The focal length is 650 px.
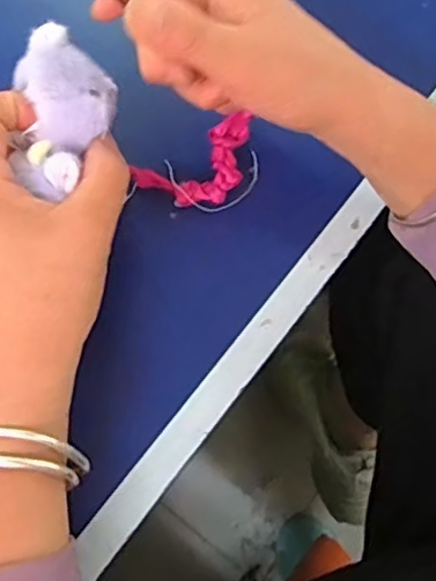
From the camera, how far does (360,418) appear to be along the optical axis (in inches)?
27.49

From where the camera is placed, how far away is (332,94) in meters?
0.294

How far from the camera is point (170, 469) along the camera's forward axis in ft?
1.155

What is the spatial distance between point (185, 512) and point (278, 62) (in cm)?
70.0

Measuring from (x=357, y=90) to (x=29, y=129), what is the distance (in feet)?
0.512

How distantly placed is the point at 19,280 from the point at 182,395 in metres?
0.119

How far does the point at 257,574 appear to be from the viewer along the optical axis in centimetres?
84.6

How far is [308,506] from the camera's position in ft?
2.866

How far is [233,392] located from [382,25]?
0.264 metres

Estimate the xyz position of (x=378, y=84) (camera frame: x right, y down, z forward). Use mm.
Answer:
(75, -96, 300)

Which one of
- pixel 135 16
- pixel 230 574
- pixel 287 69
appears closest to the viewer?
pixel 135 16

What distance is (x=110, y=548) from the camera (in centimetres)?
33.7

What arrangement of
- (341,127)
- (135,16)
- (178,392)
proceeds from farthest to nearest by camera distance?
(178,392) → (341,127) → (135,16)

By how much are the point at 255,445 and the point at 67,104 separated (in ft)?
2.190

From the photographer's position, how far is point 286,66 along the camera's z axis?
28.1 cm

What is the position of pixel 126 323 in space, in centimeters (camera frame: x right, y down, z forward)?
(-5.0, 1.8, 36.2)

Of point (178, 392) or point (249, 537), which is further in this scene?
point (249, 537)

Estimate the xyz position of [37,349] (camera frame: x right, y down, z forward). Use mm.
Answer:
(-77, 25, 284)

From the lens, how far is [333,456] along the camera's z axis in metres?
0.761

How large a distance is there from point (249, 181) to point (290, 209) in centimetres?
2.9

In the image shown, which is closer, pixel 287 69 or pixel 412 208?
pixel 287 69

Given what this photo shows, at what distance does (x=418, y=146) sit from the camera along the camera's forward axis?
0.314 metres
